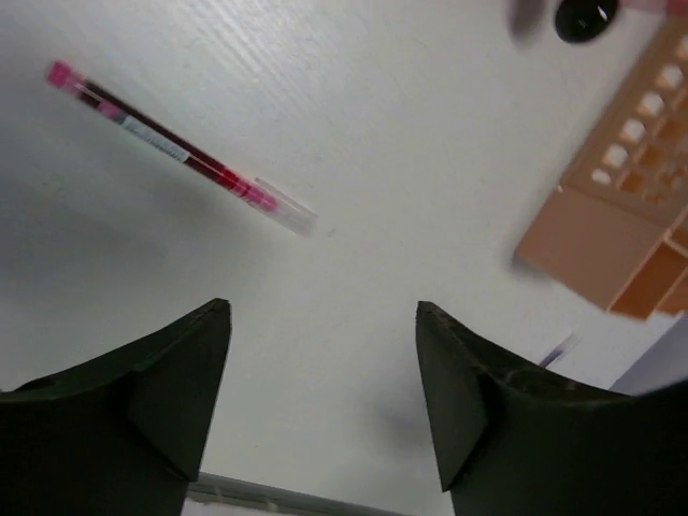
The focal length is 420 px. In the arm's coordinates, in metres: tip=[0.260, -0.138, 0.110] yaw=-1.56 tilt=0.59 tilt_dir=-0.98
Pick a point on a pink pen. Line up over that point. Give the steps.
Pink pen: pixel (259, 194)
Where the gripper would land: (233, 204)
Gap right in the image: about 0.014 m
Gap up in the image: about 0.003 m
Image right, in the arm's axes = (cos(yaw), sin(yaw)) = (cos(-1.56), sin(-1.56)) = (0.011, -1.000)
Image up, in the arm's axes = (-sin(yaw), cos(yaw)) = (1.000, 0.011)
Move = gap right * image right + gap up * image up = 0.014 * (0.011, -1.000) + 0.003 * (1.000, 0.011) = (0.003, -0.014) m
Goal = tip + move = (0.260, -0.138) + (0.003, -0.014) = (0.263, -0.152) m
Distance to move = sqrt(0.003^2 + (-0.014)^2) = 0.014 m
Lined up to begin with (within 0.02 m)? 0.014 < 0.02, so yes
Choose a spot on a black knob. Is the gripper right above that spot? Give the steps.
Black knob: pixel (582, 20)
Where the gripper would land: (233, 204)
Gap right in the image: about 0.183 m
Gap up in the image: about 0.082 m
Image right, in the arm's axes = (cos(yaw), sin(yaw)) = (cos(-1.56), sin(-1.56)) = (0.011, -1.000)
Image up, in the arm's axes = (-sin(yaw), cos(yaw)) = (1.000, 0.011)
Move = gap right * image right + gap up * image up = 0.183 * (0.011, -1.000) + 0.082 * (1.000, 0.011) = (0.084, -0.182) m
Goal = tip + move = (0.260, -0.138) + (0.084, -0.182) = (0.344, -0.320) m
Distance to move = sqrt(0.084^2 + (-0.182)^2) = 0.200 m
Lined up (within 0.02 m)? 0.200 >= 0.02, so no
